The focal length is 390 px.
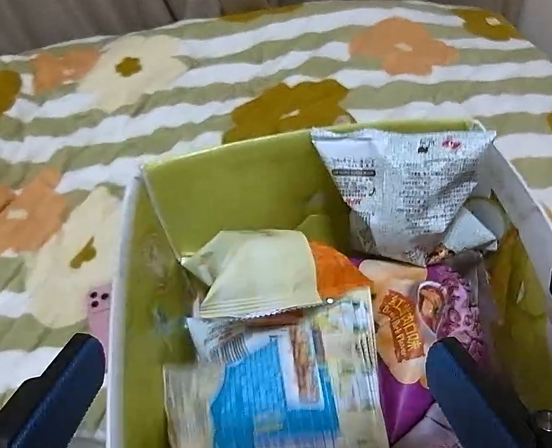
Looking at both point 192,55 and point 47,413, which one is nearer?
point 47,413

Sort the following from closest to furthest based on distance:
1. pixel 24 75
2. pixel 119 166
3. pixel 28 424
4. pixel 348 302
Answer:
pixel 28 424 < pixel 348 302 < pixel 119 166 < pixel 24 75

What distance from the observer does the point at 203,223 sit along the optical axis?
10.40 inches

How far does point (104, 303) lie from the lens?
491mm

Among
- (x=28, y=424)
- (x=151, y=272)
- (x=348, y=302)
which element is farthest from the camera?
(x=151, y=272)

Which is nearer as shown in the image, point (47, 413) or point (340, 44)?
point (47, 413)

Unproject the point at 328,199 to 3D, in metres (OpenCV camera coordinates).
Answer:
(0.037, -0.018, 0.275)

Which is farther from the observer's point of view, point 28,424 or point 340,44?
point 340,44

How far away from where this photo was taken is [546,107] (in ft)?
2.260

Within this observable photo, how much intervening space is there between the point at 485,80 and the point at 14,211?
1.023 metres

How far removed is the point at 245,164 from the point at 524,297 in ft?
0.665

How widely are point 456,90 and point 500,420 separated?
2.700 feet

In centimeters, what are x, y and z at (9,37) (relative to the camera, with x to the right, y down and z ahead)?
(-84.3, -60.8, 90.8)

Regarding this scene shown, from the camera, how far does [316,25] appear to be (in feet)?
2.891

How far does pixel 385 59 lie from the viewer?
0.804 m

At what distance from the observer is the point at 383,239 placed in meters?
0.226

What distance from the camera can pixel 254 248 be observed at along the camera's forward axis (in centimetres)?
20.4

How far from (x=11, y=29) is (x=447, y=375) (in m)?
1.364

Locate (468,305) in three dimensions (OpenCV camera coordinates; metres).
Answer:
(0.124, 0.051, 0.223)

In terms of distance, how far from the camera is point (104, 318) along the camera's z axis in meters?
0.475

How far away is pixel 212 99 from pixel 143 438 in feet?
2.316

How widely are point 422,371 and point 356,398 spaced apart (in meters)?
0.062

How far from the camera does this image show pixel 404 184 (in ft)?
0.705
